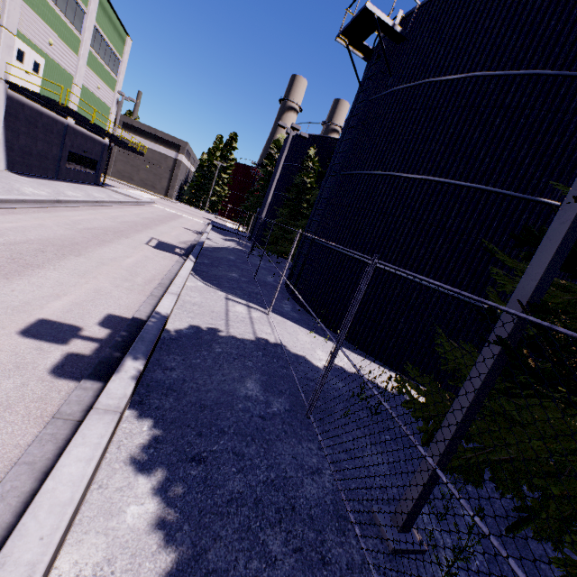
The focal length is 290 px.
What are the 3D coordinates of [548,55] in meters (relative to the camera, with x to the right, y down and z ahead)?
(6.82, -6.11, 7.56)

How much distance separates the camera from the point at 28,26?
56.4ft

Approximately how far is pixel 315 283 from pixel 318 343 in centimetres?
362

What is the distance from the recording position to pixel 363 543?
3240 millimetres

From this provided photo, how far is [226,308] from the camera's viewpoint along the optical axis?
31.9ft

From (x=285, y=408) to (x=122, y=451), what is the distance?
2621 mm

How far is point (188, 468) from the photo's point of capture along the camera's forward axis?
3748 millimetres

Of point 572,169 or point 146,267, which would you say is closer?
point 572,169

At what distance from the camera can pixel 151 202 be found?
116 ft

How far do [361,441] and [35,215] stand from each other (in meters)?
14.6

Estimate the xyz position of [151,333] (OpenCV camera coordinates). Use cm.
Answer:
(-276, 89, 578)

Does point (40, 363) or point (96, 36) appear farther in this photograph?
point (96, 36)

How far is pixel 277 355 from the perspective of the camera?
7305 mm

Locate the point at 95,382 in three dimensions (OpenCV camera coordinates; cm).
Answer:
(-288, 140, 429)

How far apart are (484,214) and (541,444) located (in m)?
6.78

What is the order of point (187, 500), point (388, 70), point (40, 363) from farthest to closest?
point (388, 70) > point (40, 363) > point (187, 500)

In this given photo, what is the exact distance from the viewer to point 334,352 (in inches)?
197

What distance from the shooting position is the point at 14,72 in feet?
56.4

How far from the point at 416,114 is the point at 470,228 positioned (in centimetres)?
441

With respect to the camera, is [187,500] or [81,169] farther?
[81,169]

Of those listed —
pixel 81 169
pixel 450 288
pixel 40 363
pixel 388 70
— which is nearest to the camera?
pixel 450 288

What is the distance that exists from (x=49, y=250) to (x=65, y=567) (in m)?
9.05

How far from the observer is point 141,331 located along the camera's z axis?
20.1 ft
